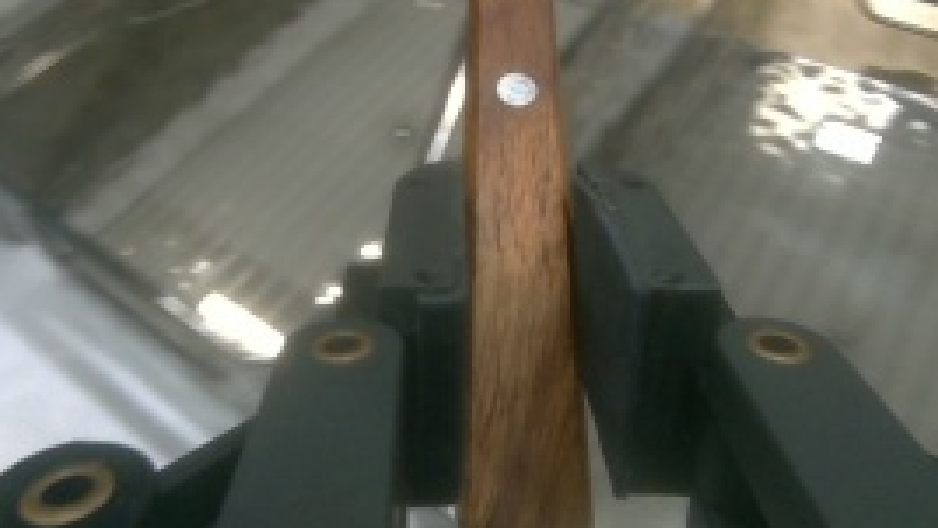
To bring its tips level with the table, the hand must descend 14.2 centimeters.
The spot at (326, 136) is 0.0 centimeters above the table.
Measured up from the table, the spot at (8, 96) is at 7.4 centimeters.
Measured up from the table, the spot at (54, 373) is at 0.0 centimeters.
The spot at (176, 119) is 2.2 centimeters above the table.
